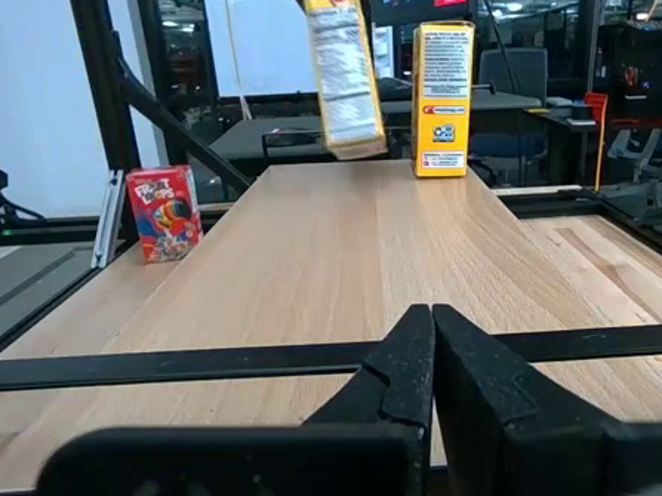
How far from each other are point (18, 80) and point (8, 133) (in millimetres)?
339

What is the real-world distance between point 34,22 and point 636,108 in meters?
3.56

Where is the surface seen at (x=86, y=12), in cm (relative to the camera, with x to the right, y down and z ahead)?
(-32.4, -31.6, 67.2)

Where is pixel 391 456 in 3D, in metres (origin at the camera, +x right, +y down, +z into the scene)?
(0.004, 0.015, 0.034)

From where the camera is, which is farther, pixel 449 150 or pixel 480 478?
pixel 449 150

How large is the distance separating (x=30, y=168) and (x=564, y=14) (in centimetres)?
387.0

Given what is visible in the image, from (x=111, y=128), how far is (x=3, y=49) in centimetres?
302.4

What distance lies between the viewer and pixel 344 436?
0.113 feet

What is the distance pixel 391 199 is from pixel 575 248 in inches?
14.68

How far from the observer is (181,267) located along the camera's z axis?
0.26m

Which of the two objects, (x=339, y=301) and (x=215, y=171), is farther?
(x=215, y=171)

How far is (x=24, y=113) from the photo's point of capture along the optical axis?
3206 millimetres

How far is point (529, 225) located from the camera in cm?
70.1

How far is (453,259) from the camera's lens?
247 millimetres

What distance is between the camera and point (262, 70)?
3414 mm

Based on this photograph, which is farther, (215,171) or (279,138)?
(279,138)

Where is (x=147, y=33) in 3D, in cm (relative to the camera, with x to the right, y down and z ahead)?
(-131.6, -155.7, 359.3)

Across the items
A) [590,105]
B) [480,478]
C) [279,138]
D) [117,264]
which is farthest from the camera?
[590,105]

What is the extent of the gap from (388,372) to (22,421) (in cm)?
41.5

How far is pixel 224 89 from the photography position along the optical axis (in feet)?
11.34

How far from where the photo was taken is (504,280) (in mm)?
220

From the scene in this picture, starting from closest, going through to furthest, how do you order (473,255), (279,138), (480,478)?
(480,478) < (473,255) < (279,138)

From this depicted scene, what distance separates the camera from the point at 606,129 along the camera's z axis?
2332mm
